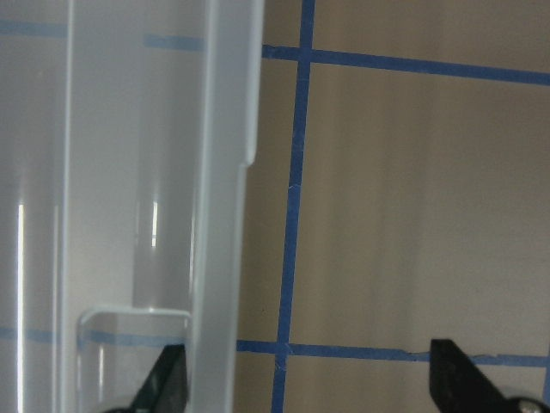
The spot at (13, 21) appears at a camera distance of 300 mm.
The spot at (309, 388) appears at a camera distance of 339 mm.
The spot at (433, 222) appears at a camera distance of 329 mm.
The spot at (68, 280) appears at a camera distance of 321 mm.
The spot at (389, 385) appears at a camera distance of 341 mm.
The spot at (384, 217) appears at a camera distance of 327 mm.
